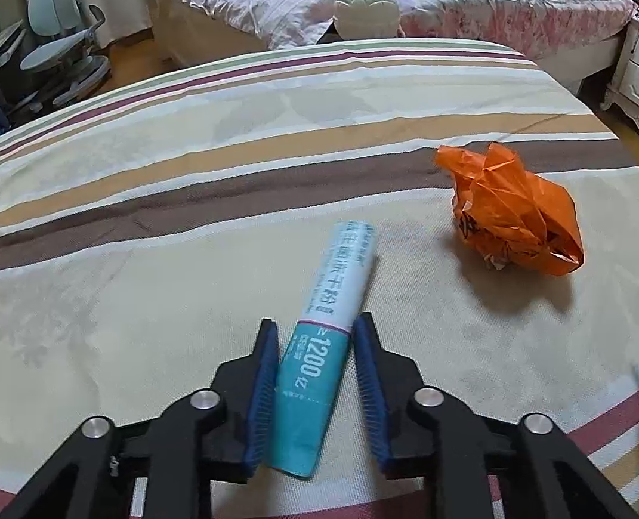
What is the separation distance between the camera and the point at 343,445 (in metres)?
0.105

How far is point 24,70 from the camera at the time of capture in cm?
129.3

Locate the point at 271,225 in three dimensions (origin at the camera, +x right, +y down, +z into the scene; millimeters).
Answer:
(-21, -15, 159)

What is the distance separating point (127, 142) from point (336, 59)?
0.554 ft

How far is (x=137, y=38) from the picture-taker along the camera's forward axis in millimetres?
2045

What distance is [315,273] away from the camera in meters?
0.143

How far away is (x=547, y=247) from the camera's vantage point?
0.391 feet

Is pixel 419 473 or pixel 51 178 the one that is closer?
pixel 419 473

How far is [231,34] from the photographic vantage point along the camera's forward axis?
605 millimetres

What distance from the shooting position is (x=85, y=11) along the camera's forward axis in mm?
1486

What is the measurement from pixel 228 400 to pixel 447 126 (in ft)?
0.614

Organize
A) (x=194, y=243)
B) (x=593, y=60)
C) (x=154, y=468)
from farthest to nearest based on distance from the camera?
(x=593, y=60) > (x=194, y=243) > (x=154, y=468)

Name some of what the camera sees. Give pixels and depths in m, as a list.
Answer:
- crumpled orange plastic bag [514, 212]: 0.112 m
- striped cloth [102, 256]: 0.155 m

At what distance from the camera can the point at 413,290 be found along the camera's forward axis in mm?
136

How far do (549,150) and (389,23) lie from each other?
33.4 centimetres

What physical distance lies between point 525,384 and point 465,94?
19.4cm

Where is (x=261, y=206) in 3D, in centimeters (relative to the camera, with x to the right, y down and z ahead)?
(-2.7, -2.4, 16.6)

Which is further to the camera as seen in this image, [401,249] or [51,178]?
[51,178]
